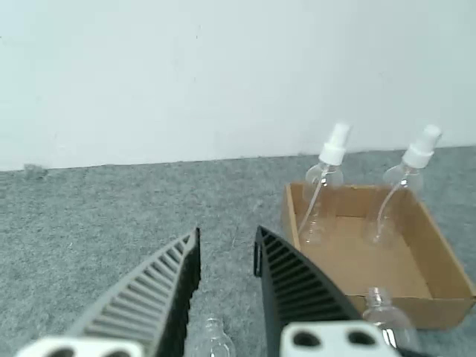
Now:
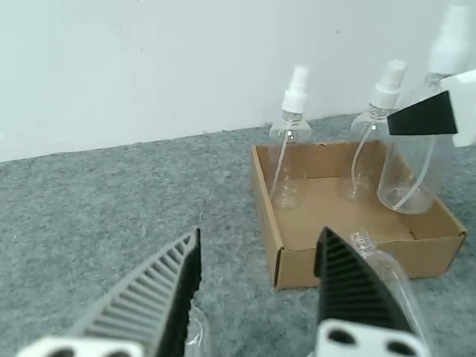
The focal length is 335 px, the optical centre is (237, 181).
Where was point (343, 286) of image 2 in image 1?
on the gripper
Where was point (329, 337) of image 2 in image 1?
on the gripper
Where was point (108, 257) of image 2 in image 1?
hidden
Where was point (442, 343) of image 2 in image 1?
out of view
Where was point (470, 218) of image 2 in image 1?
out of view
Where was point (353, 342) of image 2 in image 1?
on the gripper
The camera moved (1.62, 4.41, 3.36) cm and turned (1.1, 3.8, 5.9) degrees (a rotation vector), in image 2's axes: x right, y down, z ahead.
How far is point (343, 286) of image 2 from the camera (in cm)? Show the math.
In image 1: it moves with the camera, so can't triangulate
Depth by eye: about 9.4 cm
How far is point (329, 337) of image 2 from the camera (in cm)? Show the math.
In image 1: it moves with the camera, so can't triangulate
Depth by eye: about 7.4 cm
